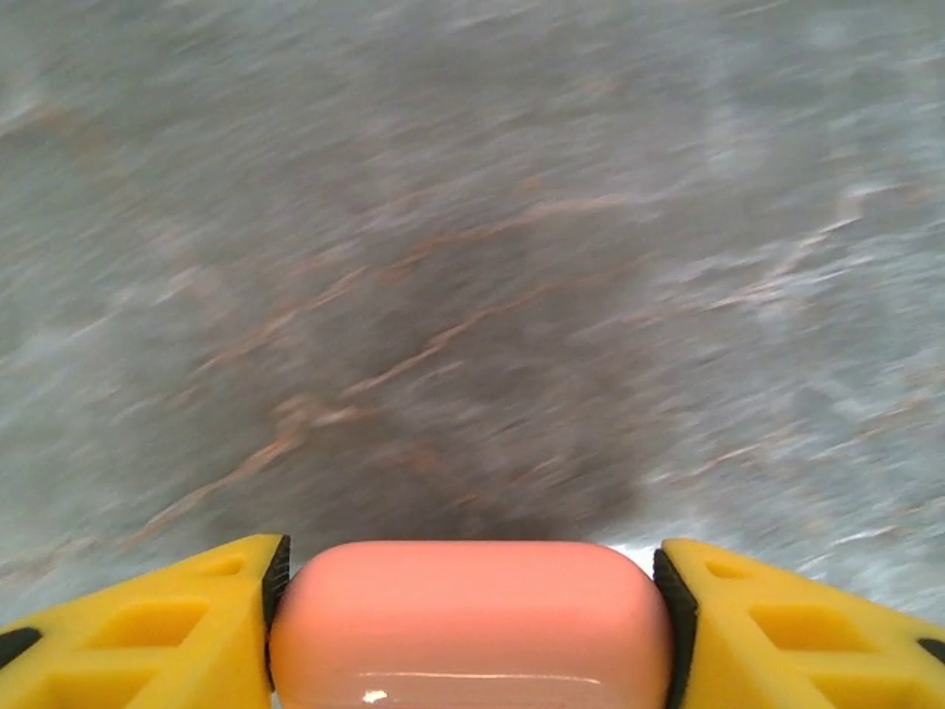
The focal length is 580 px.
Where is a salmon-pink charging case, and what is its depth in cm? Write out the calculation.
Pixel: (386, 624)
Edge pixels: (273, 625), (669, 625)
Size in pixels = 669 - 273 = 396 px
Real size ≈ 5.0 cm
Distance from the camera = focal length · real size / size in pixels = 580 · 5.0 / 396 = 7.3 cm
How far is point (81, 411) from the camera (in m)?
0.102
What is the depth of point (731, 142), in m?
0.099
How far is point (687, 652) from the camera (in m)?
0.070
